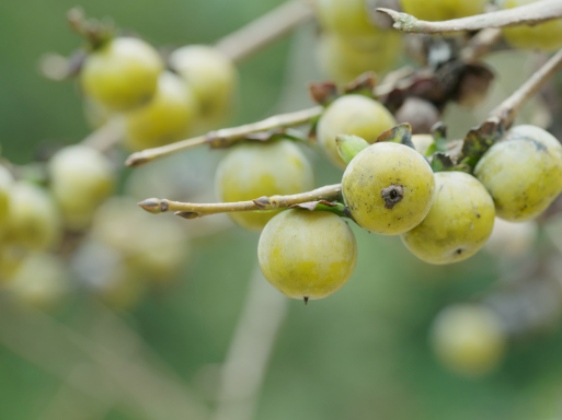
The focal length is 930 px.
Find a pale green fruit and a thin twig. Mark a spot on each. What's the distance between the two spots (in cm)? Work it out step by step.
Pale green fruit: at (307, 253), depth: about 18.6 cm
Thin twig: at (241, 206), depth: about 17.4 cm
Gap across the image: about 1.5 cm
Depth gap = 18.6 - 17.4 = 1.2 cm
Straight-line distance = sqrt(gap across the image^2 + depth gap^2) = sqrt(1.5^2 + 1.2^2) = 1.9 cm
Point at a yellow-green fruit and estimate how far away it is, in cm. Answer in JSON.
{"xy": [262, 177], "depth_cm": 21.6}
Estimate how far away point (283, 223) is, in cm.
18.8
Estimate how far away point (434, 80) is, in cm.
23.5
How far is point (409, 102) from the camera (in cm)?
23.3
